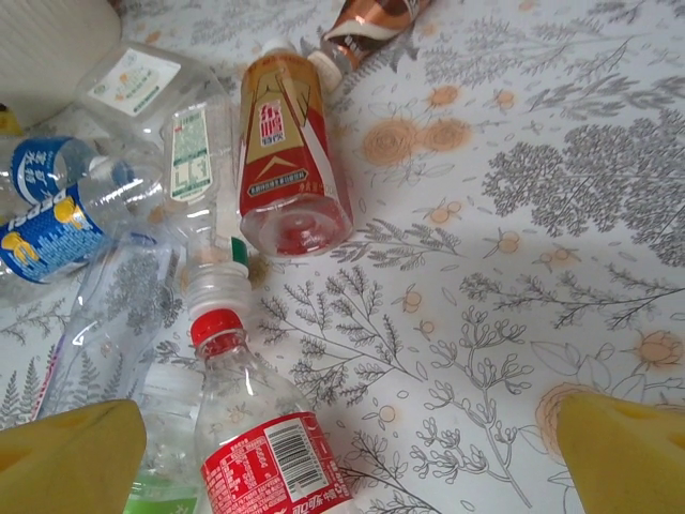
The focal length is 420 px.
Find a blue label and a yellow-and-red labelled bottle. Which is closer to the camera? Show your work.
Blue label: at (56, 236), depth ≈ 30.7 cm
Yellow-and-red labelled bottle: at (295, 213), depth ≈ 24.7 cm
Comparison: 24.7 < 30.7
Answer: yellow-and-red labelled bottle
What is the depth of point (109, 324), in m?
0.322
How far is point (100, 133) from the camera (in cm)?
44.0
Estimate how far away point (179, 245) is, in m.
0.335
